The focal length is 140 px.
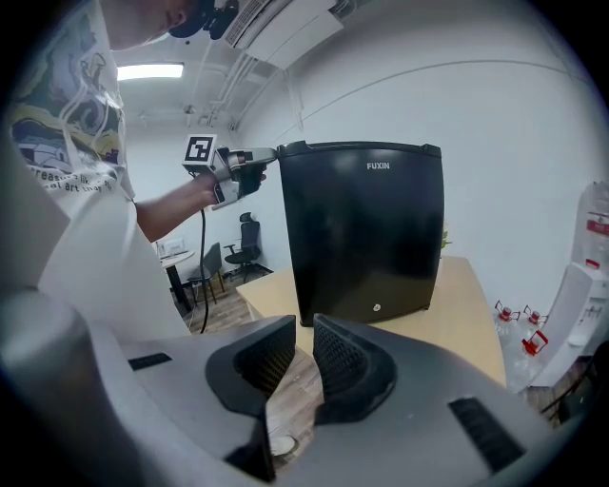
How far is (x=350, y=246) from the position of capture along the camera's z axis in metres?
0.34

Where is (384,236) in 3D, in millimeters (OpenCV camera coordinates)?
(196, -22, 328)

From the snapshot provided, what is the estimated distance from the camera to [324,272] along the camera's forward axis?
36.1 centimetres

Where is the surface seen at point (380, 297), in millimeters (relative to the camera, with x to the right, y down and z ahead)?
(214, 149, 372)

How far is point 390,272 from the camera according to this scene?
13.68 inches

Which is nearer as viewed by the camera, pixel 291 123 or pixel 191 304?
pixel 291 123

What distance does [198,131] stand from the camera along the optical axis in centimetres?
179.8

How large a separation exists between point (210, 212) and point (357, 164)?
2.67 metres

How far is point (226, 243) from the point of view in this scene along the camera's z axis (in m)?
2.51

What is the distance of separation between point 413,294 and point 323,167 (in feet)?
1.39

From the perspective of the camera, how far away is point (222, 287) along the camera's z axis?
201.9 centimetres

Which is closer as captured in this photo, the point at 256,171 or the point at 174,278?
the point at 256,171

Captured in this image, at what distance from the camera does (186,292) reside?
190.6 cm

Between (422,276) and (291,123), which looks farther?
(291,123)

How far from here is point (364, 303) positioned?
38.0cm

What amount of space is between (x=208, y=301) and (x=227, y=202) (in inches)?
83.07

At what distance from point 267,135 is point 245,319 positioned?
94.60 inches

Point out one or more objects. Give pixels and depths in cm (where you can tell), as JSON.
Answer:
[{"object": "fridge", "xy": [366, 233], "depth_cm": 33.0}, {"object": "ceiling strip", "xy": [148, 71]}]
